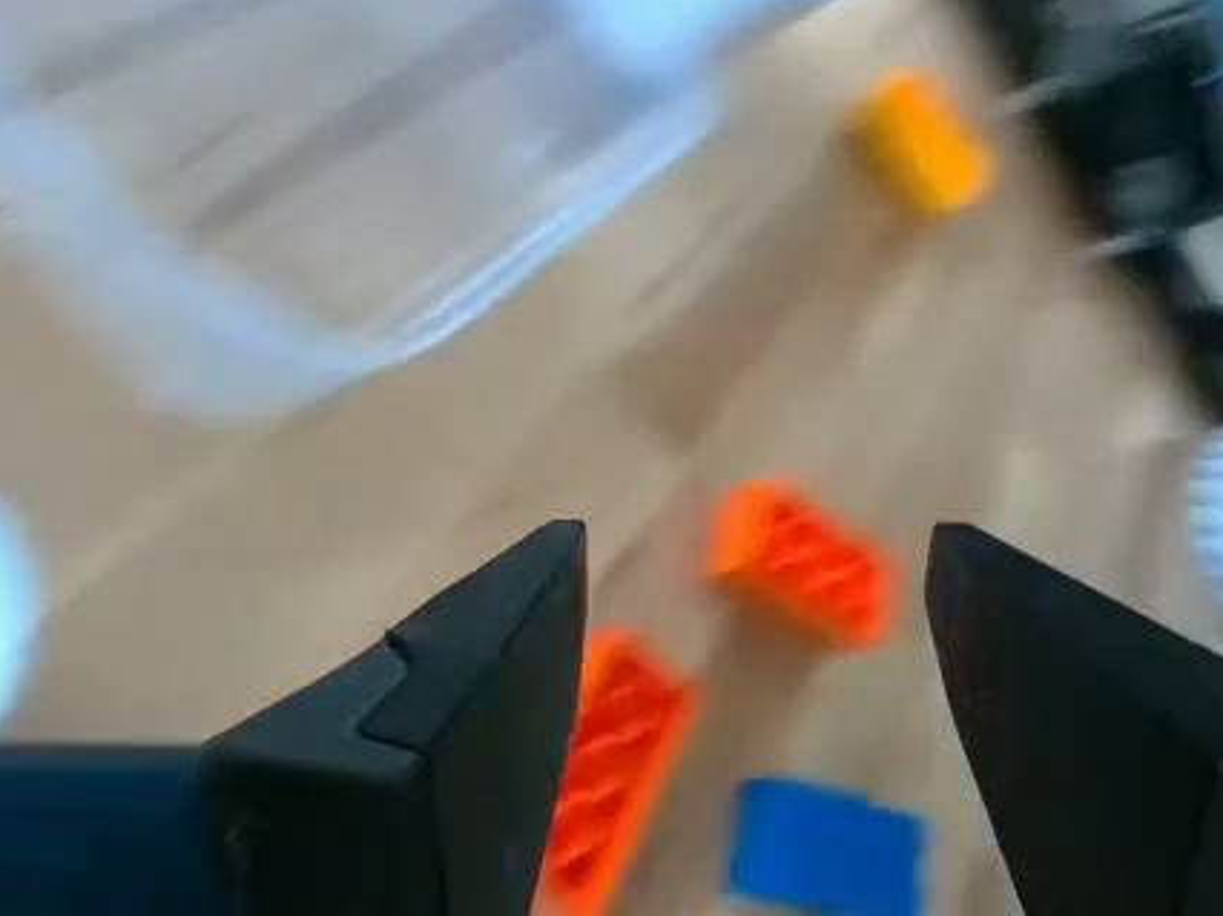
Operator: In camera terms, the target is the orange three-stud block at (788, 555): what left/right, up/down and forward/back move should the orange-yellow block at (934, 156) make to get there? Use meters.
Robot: Left 0.081 m; down 0.161 m; back 0.133 m
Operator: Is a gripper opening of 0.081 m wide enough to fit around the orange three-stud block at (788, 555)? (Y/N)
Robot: Y
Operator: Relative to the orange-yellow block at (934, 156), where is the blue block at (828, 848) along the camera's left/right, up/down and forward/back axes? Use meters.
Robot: Left 0.072 m; down 0.243 m; back 0.156 m
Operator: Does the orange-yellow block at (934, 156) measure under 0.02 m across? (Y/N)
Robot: N
